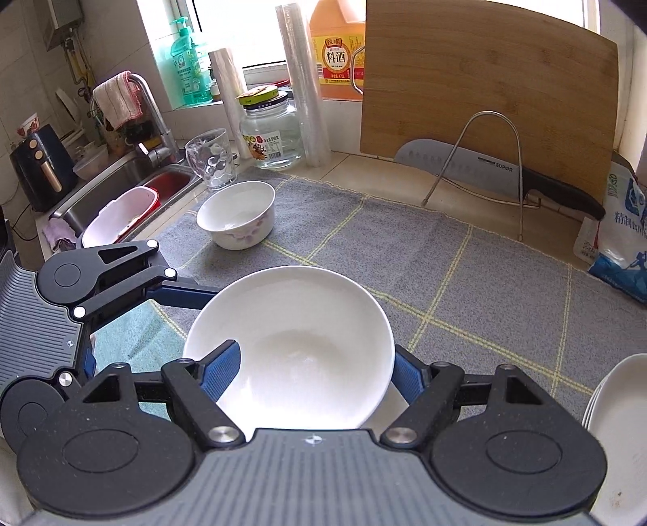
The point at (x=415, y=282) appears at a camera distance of 31 cm.
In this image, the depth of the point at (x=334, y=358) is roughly 16 cm.
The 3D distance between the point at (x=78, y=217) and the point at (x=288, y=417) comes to 107 cm.
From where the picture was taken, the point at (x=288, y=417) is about 14 cm away.
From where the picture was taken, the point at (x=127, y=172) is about 88 cm away.
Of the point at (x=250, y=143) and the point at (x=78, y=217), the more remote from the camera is the point at (x=78, y=217).
